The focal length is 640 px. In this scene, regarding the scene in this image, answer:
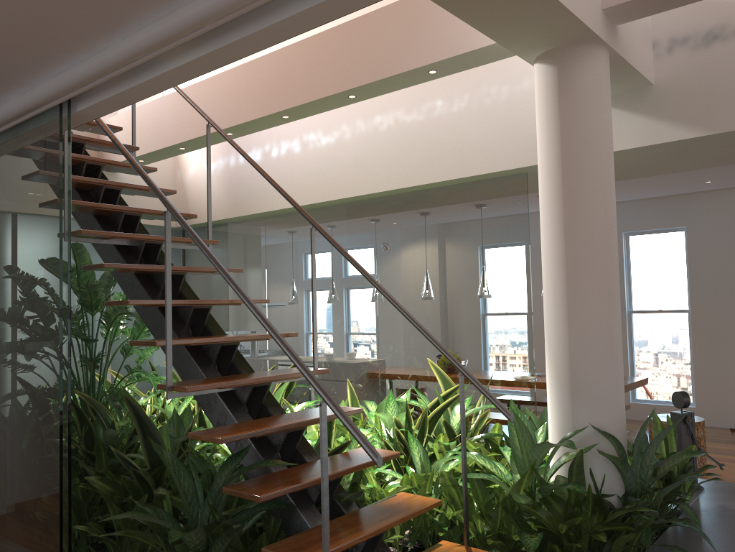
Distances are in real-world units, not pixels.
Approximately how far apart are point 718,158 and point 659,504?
2.02 m

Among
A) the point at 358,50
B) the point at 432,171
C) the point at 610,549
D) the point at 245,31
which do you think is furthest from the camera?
the point at 432,171

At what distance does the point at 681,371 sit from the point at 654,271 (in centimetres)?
125

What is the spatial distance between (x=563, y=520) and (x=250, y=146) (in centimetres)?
394

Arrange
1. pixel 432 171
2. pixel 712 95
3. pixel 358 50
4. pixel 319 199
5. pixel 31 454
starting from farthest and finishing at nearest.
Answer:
pixel 319 199, pixel 432 171, pixel 358 50, pixel 712 95, pixel 31 454

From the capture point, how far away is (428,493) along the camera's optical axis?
2.81 m

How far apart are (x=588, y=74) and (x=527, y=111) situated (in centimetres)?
102

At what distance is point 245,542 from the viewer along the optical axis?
8.39ft

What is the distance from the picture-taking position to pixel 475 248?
4121mm

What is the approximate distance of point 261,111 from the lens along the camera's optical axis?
4108 millimetres

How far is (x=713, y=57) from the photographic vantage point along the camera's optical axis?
10.3 ft

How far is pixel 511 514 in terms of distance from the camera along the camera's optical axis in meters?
2.55

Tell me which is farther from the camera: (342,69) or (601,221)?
(342,69)

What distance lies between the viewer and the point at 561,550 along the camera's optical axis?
230 cm

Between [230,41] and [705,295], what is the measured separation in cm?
706

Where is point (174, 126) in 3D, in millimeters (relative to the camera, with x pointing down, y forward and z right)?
(-1112, 4729, -1437)

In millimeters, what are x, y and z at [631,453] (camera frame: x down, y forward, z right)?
(832, 2994, 1241)

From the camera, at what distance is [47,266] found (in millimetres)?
2538

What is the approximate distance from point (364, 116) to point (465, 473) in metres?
2.85

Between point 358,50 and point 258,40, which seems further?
point 358,50

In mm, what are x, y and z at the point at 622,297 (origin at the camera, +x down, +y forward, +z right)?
(275, 8002, 3208)

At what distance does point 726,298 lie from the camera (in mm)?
7274

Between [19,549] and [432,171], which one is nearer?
[19,549]
